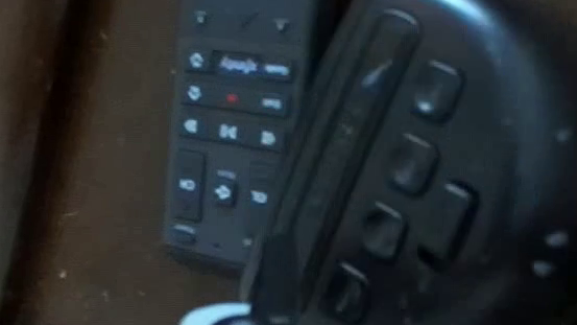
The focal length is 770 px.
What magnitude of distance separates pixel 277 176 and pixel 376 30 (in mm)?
48

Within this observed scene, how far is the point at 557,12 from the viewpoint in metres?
0.184

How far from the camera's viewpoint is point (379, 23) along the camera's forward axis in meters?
0.161

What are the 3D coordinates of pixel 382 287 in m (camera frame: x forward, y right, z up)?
(0.160, 0.020, -0.027)

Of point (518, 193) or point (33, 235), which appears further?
point (33, 235)

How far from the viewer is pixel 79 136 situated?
0.863 ft

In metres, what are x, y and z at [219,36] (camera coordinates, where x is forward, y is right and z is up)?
(0.208, -0.018, 0.034)

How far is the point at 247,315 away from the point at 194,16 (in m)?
0.109

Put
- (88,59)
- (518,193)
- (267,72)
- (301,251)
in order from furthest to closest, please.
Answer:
(88,59) > (267,72) > (301,251) > (518,193)

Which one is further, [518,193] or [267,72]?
[267,72]

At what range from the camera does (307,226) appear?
0.170 m

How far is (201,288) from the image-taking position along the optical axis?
0.236 metres

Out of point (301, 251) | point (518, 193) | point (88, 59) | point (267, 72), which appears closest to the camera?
point (518, 193)

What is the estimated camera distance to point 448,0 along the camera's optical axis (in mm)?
155

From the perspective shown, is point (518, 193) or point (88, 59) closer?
point (518, 193)

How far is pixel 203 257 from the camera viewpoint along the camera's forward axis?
0.213 meters

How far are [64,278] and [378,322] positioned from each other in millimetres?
143

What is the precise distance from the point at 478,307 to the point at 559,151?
3.5 cm

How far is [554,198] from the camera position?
145 millimetres

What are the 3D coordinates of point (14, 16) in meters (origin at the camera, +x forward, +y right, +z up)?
(0.253, -0.088, 0.047)

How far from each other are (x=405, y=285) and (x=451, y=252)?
0.042 ft

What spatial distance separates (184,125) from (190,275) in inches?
2.03

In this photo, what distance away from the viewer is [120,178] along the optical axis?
0.832ft
